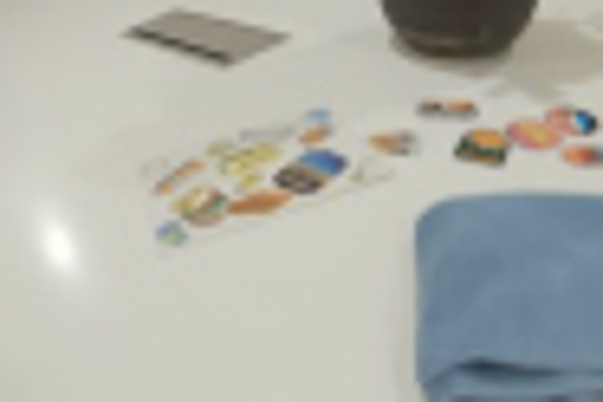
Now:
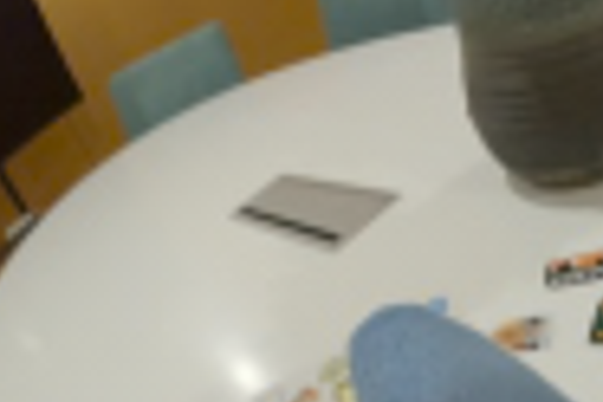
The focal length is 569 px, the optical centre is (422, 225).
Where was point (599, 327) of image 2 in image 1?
[462, 149]
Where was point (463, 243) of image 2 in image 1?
[346, 77]
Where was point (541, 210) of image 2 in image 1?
[417, 67]
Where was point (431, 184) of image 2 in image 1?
[320, 35]
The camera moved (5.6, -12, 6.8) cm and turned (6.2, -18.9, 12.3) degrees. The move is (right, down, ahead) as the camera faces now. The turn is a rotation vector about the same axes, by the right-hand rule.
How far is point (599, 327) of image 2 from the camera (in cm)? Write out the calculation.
Match in image 1: (462, 149)
Lens distortion: too large to triangulate
Depth by eye ≈ 42.1 cm
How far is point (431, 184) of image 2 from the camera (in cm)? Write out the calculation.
Match in image 1: (320, 35)
Lens distortion: too large to triangulate
Depth by eye ≈ 71.4 cm
